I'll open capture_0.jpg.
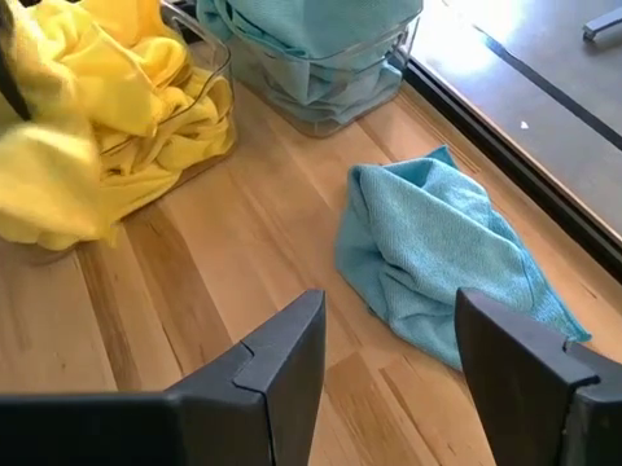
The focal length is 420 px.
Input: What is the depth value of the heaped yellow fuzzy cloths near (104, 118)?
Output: roughly 349 mm
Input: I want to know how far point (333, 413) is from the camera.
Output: roughly 310 mm
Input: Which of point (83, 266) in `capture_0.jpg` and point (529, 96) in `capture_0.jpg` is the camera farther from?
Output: point (529, 96) in `capture_0.jpg`
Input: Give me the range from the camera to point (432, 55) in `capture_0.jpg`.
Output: roughly 1981 mm
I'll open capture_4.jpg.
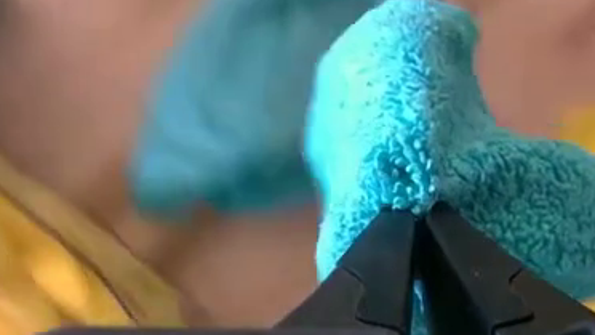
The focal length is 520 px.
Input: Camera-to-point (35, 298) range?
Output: roughly 267 mm
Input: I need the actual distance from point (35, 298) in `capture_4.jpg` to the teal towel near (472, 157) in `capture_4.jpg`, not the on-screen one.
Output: roughly 234 mm
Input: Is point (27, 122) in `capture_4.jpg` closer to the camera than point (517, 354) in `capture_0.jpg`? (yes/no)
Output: no
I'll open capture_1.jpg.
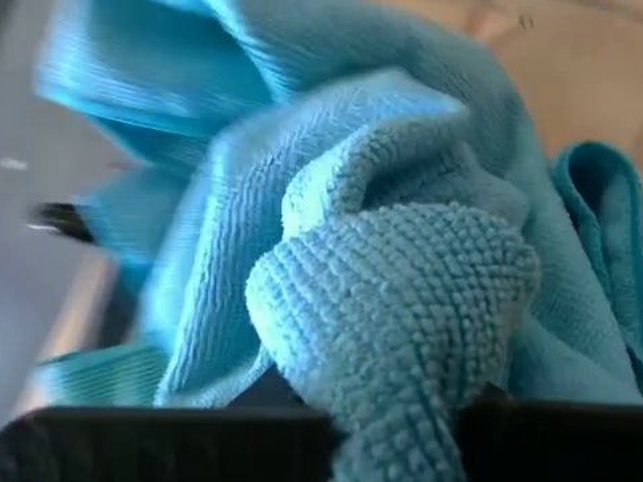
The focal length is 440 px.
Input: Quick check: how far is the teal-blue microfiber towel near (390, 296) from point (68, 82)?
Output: roughly 106 mm
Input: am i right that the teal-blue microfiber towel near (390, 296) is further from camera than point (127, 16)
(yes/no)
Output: no
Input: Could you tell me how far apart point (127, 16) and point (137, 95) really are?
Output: roughly 20 mm
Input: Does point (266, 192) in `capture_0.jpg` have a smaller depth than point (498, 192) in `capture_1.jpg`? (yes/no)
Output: no
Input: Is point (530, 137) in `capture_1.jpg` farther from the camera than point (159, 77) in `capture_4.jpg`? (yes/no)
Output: no
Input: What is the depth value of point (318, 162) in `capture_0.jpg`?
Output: roughly 453 mm
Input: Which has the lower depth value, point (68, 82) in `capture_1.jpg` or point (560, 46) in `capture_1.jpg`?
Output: point (68, 82) in `capture_1.jpg`
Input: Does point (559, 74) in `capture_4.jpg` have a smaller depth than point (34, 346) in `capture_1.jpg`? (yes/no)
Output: yes
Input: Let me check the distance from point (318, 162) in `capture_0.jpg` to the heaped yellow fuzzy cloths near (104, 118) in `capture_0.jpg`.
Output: roughly 200 mm
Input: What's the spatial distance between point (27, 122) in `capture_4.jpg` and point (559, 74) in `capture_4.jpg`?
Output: roughly 366 mm
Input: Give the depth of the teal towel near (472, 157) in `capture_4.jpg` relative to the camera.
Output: roughly 107 mm
